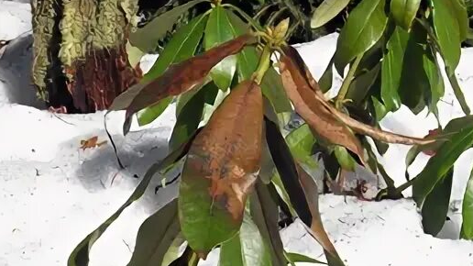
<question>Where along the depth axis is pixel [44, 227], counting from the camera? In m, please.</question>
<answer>~1.57 m</answer>
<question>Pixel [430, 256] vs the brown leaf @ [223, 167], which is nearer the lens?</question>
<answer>The brown leaf @ [223, 167]</answer>
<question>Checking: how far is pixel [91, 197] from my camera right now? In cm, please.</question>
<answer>~161 cm</answer>
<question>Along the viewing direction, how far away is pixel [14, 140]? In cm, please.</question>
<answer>~174 cm</answer>
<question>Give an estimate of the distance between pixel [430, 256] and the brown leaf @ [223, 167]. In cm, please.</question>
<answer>~63 cm</answer>
